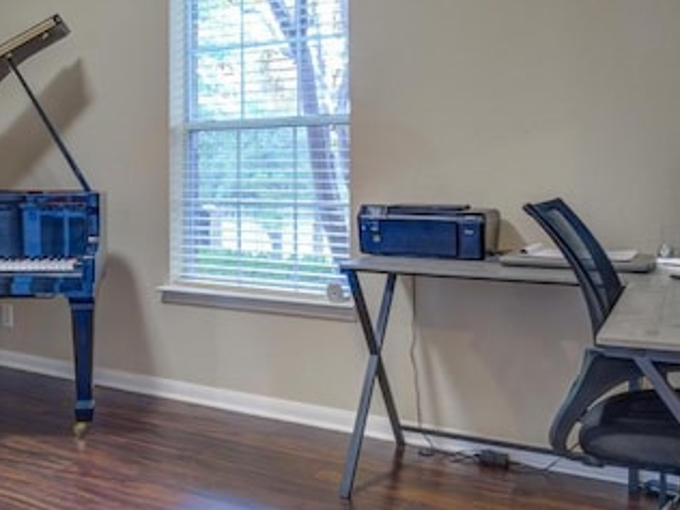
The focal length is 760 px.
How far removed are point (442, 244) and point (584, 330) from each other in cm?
61

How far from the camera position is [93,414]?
10.4 feet

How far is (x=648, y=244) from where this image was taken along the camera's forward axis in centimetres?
276

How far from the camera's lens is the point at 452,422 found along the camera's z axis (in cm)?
311

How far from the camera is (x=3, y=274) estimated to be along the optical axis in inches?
109

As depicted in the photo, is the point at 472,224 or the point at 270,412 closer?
the point at 472,224

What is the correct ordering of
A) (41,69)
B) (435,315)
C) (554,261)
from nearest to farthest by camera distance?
(554,261)
(435,315)
(41,69)

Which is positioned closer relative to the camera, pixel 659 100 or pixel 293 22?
pixel 659 100

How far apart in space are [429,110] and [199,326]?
144 centimetres

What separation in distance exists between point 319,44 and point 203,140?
2.42ft

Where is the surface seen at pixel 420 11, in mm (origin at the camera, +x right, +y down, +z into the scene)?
(310, -958, 2998)

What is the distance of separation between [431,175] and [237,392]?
4.30 feet

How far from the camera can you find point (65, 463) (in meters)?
2.77

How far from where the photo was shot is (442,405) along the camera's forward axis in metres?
3.12

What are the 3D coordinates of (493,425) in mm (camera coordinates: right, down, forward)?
(551, 621, 3047)

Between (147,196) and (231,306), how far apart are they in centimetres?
69

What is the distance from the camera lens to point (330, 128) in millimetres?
3268

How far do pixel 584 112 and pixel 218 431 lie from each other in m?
1.87

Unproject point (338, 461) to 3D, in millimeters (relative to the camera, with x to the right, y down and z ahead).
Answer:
(-20, 755, 2939)

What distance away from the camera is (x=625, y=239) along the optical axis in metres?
2.79

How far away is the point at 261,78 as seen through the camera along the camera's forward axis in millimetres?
3372

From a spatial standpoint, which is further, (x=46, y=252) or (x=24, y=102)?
(x=24, y=102)

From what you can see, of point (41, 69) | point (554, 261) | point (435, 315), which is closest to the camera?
point (554, 261)
